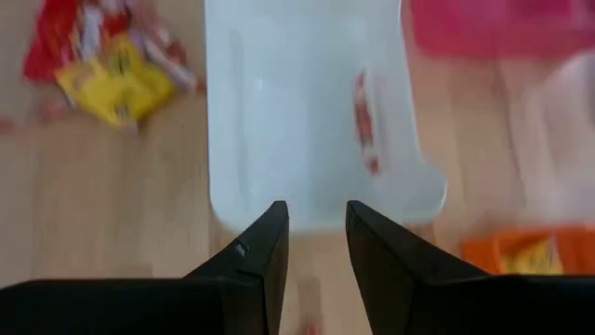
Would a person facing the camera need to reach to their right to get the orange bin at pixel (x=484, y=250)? no
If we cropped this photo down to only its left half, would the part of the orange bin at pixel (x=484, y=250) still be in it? no
